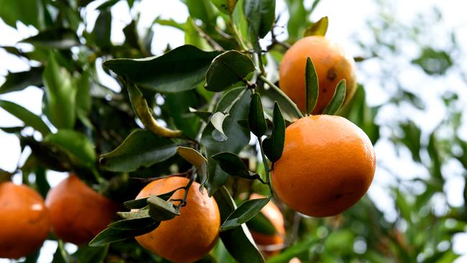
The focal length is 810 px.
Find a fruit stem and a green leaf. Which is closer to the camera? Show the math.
Fruit stem: at (265, 165), depth ≈ 54.9 cm
Green leaf: at (167, 70), depth ≈ 60.4 cm
Depths: 54.9 < 60.4
Closer to the camera: fruit stem
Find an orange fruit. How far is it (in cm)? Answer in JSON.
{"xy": [323, 165], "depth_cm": 52.5}
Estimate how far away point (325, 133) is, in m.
0.54
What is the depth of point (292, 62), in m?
0.62
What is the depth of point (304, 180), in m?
0.53
